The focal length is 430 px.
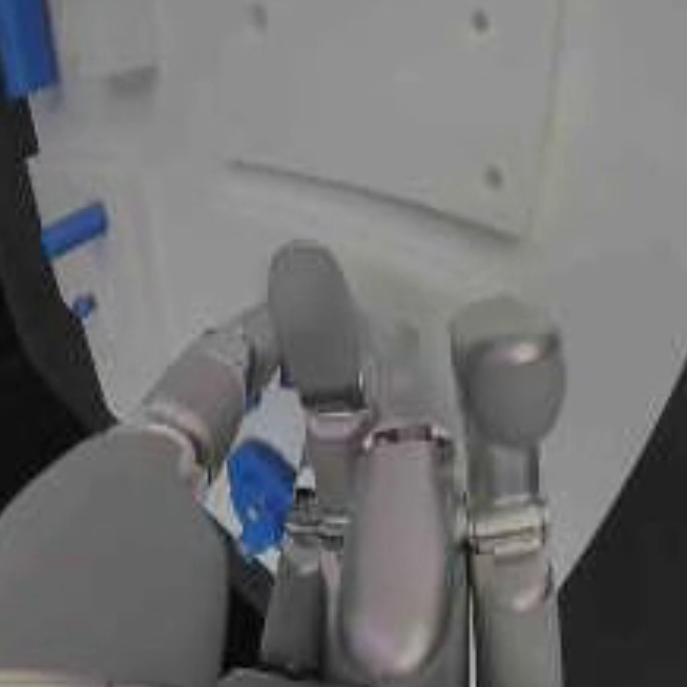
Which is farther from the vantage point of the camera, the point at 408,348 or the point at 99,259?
the point at 99,259

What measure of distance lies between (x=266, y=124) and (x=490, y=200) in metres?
0.075

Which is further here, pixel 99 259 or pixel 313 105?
pixel 99 259

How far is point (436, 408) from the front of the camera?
0.475 feet

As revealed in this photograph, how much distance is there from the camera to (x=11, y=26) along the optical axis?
0.170m

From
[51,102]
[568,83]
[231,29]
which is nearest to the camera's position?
[568,83]

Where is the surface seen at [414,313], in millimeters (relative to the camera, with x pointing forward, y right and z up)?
(139, 22, 8)

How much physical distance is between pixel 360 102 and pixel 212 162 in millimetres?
71

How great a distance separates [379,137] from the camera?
0.413ft

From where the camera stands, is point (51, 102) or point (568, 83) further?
point (51, 102)

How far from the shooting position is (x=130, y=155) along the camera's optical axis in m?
0.192

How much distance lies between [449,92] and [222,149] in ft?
0.280

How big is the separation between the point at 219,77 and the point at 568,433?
153 mm

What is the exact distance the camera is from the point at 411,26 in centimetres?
11.0

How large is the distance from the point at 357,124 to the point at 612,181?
0.236ft

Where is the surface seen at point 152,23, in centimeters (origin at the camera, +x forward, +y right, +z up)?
(15.3, -7.1, 10.9)

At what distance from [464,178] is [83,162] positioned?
210 mm

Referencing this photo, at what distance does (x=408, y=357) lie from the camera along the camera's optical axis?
0.477ft

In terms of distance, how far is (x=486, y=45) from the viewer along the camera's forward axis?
0.337ft

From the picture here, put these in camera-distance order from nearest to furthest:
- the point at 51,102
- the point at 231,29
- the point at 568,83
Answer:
the point at 568,83, the point at 231,29, the point at 51,102

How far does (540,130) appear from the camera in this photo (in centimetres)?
10.4

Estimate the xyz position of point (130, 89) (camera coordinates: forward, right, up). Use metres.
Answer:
(0.177, -0.093, 0.099)

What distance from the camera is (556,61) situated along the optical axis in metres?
0.096
